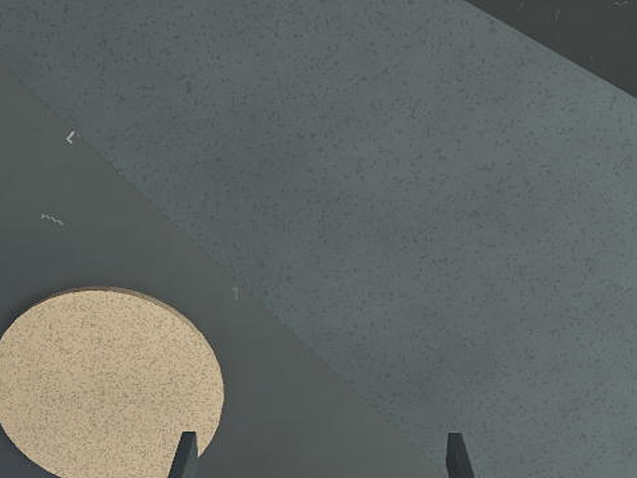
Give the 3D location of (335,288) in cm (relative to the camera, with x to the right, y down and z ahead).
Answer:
(0.6, 1.8, 25.2)

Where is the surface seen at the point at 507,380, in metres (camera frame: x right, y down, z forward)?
(0.073, 0.054, 0.266)

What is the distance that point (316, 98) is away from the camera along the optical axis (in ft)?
0.751

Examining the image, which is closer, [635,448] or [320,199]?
[320,199]

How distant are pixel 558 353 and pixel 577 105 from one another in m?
0.094

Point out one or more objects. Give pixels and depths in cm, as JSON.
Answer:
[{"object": "coaster", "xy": [105, 384], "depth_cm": 26.0}]

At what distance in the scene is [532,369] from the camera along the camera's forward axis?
0.265 m

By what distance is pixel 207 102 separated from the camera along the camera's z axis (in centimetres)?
22.9

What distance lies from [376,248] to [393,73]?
6.1cm

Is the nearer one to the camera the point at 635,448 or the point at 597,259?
the point at 597,259

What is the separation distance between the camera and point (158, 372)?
25.9 centimetres

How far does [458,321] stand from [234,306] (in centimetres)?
8.3

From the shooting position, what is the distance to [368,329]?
258 mm

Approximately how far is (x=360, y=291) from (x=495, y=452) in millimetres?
90

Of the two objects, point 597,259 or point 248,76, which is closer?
point 248,76

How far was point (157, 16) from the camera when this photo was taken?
0.220 metres

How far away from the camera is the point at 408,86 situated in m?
0.228

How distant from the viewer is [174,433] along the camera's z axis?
268 millimetres
